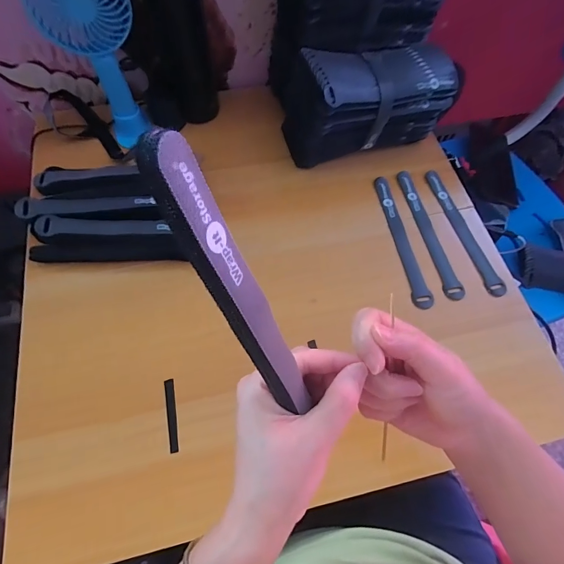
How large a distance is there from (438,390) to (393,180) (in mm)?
387

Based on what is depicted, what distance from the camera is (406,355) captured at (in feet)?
0.70

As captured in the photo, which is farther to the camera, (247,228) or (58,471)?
(247,228)

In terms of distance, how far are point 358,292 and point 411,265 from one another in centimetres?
7.8

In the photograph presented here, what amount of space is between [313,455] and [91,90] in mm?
662

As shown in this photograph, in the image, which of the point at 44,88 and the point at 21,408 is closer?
the point at 21,408

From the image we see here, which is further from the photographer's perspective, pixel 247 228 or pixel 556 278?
pixel 556 278

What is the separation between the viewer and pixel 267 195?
517 mm

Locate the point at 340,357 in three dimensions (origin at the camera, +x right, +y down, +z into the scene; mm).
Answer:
(37, 47, 222)

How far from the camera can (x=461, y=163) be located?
648 millimetres

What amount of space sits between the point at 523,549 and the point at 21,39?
81.3 centimetres

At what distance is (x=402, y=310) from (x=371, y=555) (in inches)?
10.14

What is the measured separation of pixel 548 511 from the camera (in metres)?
0.25

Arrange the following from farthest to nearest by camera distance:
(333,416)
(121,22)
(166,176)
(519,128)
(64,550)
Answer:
(519,128) → (121,22) → (64,550) → (333,416) → (166,176)

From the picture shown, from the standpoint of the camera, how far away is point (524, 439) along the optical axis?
0.820ft

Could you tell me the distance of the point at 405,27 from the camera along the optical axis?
53.4 cm

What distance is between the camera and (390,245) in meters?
0.48

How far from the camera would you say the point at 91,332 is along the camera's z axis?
41.4 cm

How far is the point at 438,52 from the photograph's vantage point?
20.49 inches

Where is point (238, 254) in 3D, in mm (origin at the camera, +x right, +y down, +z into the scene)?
(-20, -12, 162)

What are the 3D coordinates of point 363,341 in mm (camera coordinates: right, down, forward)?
(50, 36, 219)

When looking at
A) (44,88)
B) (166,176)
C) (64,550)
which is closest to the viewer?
(166,176)

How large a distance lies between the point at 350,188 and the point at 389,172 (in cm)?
7.4
